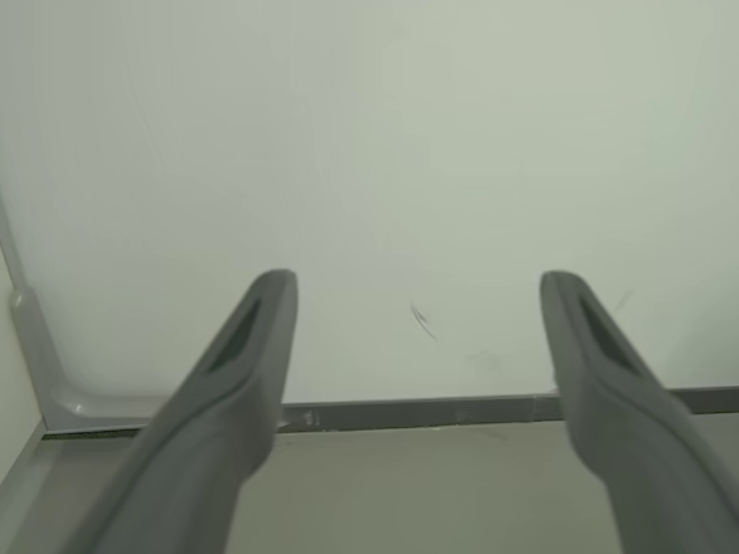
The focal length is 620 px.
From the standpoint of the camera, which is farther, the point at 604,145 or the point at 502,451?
the point at 502,451

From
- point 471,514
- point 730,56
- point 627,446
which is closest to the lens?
point 627,446

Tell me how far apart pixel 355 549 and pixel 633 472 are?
745mm

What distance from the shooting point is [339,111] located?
70.4cm

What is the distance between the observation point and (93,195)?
76.8 cm

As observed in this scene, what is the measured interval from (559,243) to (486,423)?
299 mm

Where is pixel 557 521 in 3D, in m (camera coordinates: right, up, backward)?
(0.229, -0.298, -0.766)

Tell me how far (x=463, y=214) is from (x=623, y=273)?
0.233m

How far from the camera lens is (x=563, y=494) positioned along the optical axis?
0.802 meters

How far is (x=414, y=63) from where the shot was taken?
2.207 ft

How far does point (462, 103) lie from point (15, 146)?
520 mm

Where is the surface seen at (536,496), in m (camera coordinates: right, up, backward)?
(0.214, -0.280, -0.802)

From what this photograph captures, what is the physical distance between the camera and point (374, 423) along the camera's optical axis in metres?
0.924

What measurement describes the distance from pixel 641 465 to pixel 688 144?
2.440 feet

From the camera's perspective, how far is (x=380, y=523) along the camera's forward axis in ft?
2.587

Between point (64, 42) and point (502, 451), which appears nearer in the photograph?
point (64, 42)

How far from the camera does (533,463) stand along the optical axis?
2.773 ft

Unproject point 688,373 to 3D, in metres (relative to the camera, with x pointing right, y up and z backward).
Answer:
(0.461, -0.143, -0.874)

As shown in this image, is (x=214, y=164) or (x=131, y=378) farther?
(x=131, y=378)

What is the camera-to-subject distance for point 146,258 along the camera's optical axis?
80.8 cm

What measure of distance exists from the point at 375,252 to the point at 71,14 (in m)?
0.435

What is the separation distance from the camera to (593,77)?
668mm

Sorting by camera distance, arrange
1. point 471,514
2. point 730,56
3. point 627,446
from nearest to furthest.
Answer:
point 627,446 < point 730,56 < point 471,514
